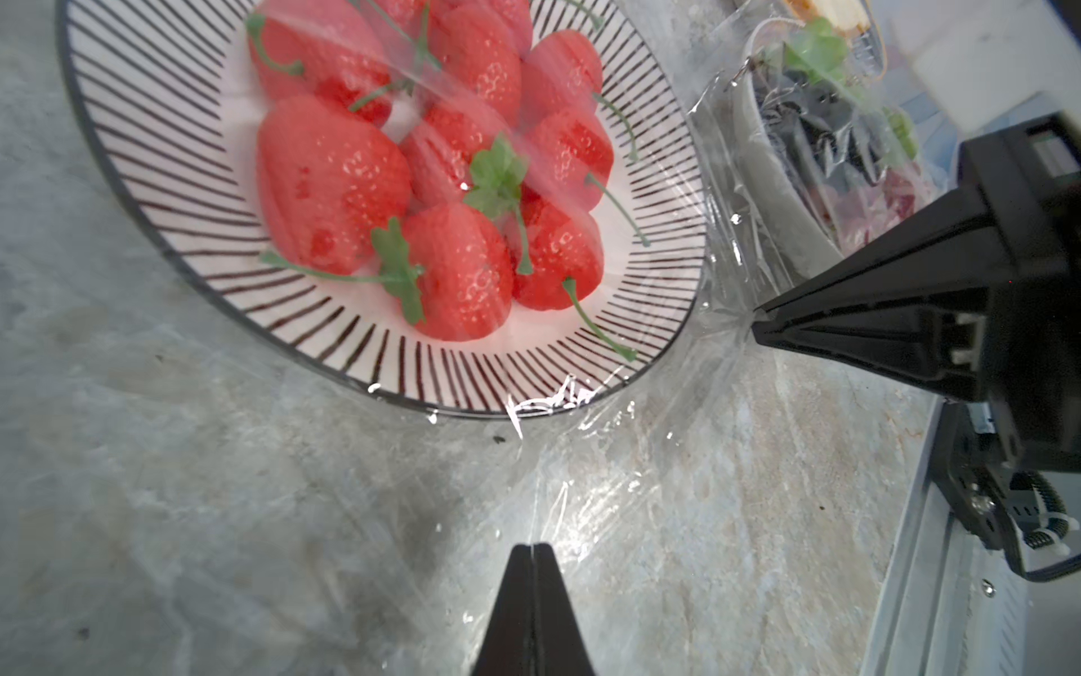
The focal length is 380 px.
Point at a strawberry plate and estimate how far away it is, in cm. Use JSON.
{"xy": [174, 92], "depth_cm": 9.8}
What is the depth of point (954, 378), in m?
0.149
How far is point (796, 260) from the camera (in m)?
0.226
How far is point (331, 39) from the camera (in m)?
0.109
